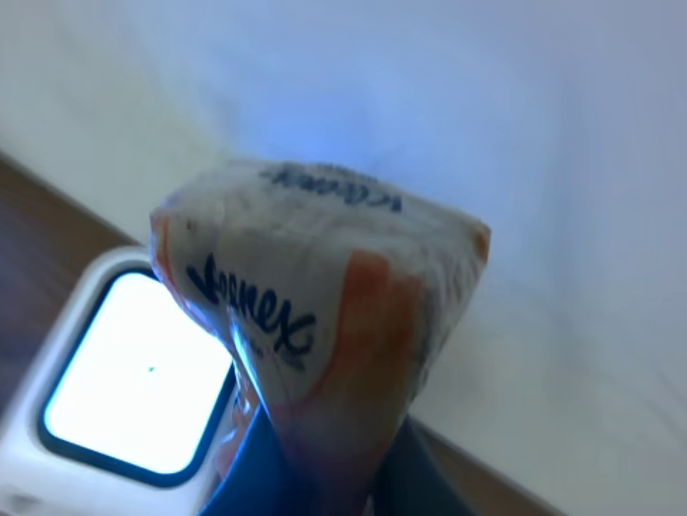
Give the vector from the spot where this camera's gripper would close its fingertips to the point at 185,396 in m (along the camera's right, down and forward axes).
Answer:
(-0.062, 0.025, 0.100)

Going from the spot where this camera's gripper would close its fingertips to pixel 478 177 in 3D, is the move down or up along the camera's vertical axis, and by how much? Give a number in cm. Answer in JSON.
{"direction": "up", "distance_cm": 6.4}

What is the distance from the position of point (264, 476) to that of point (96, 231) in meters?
0.275

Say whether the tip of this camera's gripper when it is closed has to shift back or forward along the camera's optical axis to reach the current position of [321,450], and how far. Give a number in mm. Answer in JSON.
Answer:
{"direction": "back", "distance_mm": 27}

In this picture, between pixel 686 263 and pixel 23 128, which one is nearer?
pixel 686 263

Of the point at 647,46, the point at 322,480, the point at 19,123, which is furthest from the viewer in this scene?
the point at 19,123

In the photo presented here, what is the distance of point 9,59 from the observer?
21.8 centimetres

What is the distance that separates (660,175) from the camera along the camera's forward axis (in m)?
0.151

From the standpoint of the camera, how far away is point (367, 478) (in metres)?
0.061

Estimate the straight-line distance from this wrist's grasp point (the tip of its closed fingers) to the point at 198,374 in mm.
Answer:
119

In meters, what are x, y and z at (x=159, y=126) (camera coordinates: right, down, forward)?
(-0.088, -0.062, 0.215)

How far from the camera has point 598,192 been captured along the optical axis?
0.534 ft

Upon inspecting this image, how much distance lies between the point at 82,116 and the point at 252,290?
0.701ft

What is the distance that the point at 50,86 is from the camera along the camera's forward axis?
222mm

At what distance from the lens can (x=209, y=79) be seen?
185 mm

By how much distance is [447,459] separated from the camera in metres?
0.342

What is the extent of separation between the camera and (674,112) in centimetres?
13.7

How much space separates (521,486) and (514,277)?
22.5 centimetres

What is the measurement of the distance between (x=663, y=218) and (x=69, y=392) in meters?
0.227

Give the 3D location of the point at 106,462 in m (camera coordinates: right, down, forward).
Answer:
(-0.094, 0.081, 0.178)

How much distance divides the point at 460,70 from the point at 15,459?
210 millimetres

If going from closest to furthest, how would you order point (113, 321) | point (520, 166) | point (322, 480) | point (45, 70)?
point (322, 480) < point (520, 166) < point (113, 321) < point (45, 70)

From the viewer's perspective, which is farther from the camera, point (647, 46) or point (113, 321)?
point (113, 321)

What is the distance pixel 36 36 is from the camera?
20.2cm

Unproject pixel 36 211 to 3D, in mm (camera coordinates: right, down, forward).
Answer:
(-191, -29, 275)

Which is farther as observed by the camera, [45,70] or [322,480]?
[45,70]
